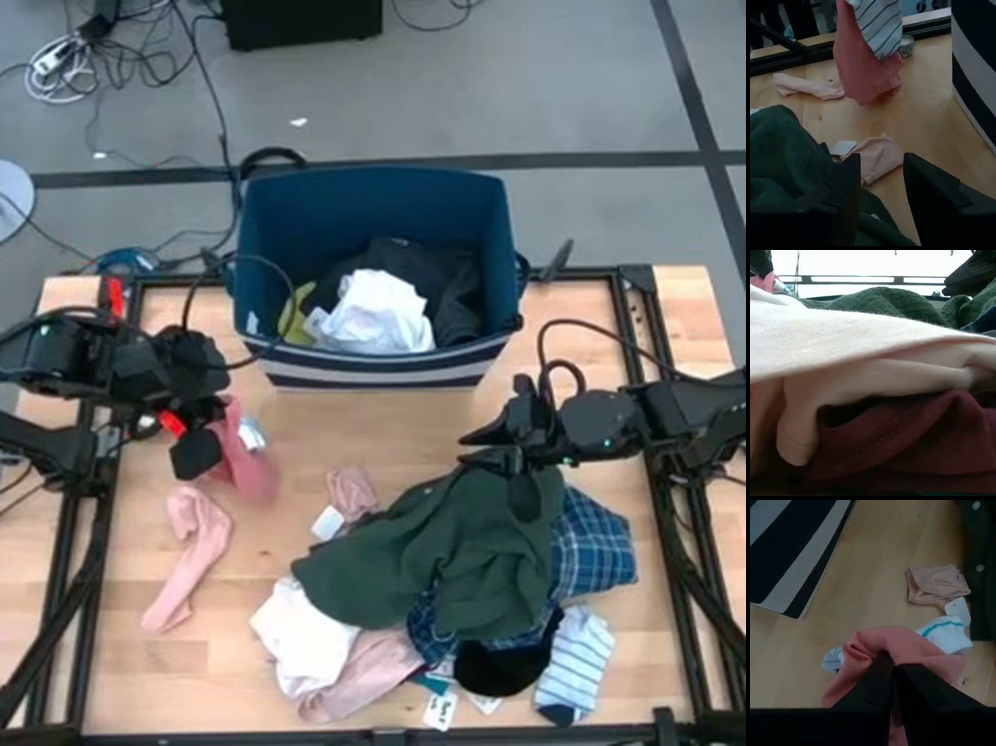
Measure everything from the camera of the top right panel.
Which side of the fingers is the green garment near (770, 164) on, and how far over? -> Left: 11.3 cm.
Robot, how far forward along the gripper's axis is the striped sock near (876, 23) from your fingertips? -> 26.2 cm.
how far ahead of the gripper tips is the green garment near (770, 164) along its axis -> 12.4 cm.
